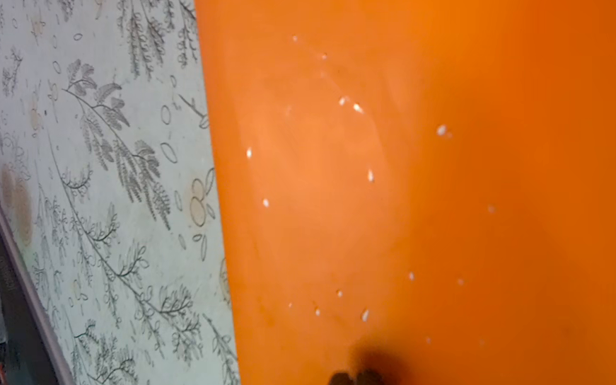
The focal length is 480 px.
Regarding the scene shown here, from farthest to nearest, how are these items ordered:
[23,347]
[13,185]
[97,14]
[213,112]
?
[13,185] > [23,347] > [97,14] > [213,112]

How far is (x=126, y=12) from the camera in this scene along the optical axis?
0.564ft

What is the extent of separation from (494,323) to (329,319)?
38 mm

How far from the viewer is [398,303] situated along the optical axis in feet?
0.286

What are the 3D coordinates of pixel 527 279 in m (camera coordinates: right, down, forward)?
(0.032, 0.011, 0.067)

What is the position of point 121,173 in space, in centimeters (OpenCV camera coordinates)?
(-7.0, -0.8, 19.1)

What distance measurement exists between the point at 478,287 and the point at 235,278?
73mm

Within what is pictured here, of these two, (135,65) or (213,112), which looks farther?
(135,65)

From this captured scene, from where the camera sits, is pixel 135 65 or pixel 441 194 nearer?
pixel 441 194

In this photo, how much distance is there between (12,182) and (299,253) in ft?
0.951

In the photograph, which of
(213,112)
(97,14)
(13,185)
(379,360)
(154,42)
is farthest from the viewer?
(13,185)

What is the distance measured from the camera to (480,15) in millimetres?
61

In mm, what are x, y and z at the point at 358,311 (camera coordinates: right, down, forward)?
(10, 21, 96)

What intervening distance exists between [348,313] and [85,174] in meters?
0.166

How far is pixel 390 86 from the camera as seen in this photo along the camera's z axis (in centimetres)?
7.7

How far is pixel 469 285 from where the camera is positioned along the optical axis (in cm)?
7.5

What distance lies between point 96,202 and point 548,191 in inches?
7.67

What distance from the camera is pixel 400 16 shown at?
7.1 cm

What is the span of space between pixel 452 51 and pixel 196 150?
0.316ft

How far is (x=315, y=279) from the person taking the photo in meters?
0.104

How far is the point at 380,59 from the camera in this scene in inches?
3.01

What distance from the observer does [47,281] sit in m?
0.285

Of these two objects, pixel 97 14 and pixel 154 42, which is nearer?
pixel 154 42
